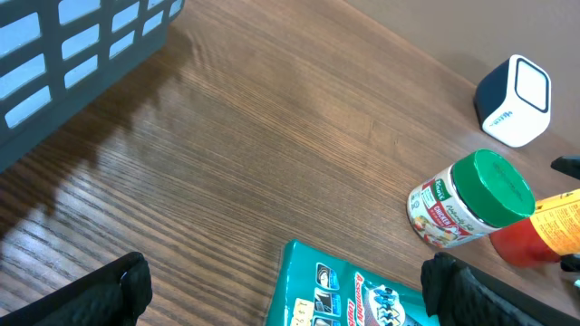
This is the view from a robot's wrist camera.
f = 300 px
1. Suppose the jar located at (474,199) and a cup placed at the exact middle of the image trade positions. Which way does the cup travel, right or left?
right
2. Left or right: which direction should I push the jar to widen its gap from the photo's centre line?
right
